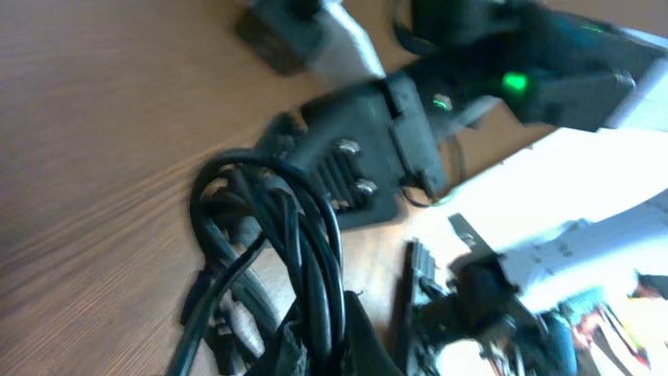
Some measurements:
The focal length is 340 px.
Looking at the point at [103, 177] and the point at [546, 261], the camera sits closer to the point at [103, 177].
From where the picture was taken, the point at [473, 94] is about 20.8 centimetres away.
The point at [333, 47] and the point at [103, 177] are 23.8 centimetres apart.
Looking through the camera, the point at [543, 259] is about 37.6 centimetres away.
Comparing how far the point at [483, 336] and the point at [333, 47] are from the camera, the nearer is the point at [333, 47].
